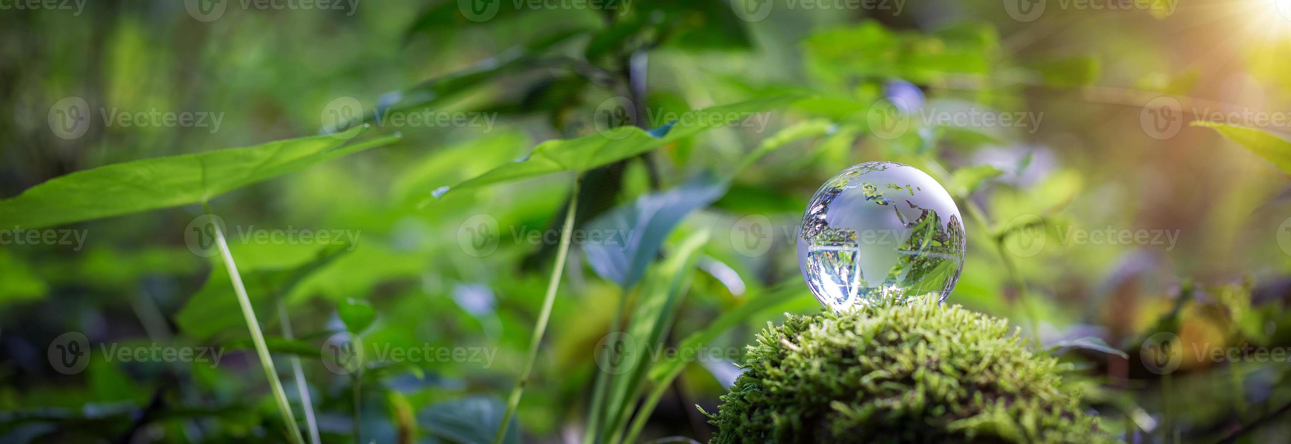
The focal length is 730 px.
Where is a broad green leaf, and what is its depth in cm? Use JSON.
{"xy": [613, 145], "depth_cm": 30.3}
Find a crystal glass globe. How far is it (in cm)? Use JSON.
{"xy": [880, 236], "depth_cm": 24.5}
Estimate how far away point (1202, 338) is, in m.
0.419
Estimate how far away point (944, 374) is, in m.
0.215
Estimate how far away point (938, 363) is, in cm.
21.7
